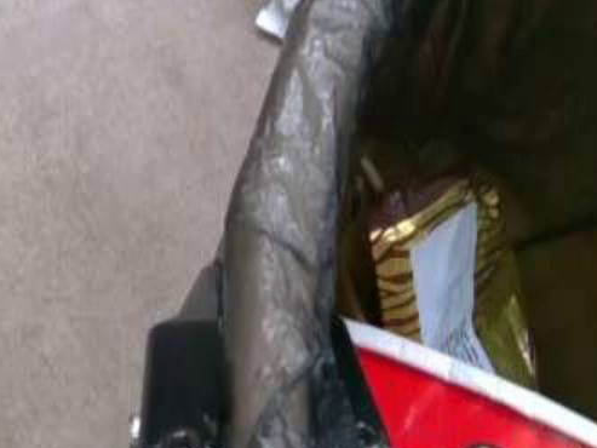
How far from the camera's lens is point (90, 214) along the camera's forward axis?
464 mm

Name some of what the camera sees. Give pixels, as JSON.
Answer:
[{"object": "red cup", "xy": [526, 424]}]

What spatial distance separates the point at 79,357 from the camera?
40.6cm

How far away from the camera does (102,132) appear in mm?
508

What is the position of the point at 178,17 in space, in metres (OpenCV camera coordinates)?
(-0.121, -0.155, 0.596)

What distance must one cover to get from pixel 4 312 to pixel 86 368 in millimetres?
71

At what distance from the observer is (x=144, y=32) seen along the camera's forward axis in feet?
1.891

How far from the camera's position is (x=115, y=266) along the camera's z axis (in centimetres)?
44.8

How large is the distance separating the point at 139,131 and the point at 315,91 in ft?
1.360

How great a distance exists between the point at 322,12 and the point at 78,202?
377 millimetres

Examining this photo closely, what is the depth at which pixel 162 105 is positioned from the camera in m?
0.537

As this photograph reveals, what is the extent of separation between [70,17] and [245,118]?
19.1cm

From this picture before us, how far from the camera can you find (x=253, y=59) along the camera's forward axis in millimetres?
589

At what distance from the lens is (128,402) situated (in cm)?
40.1

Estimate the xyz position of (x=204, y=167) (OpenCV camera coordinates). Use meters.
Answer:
(-0.083, -0.037, 0.514)
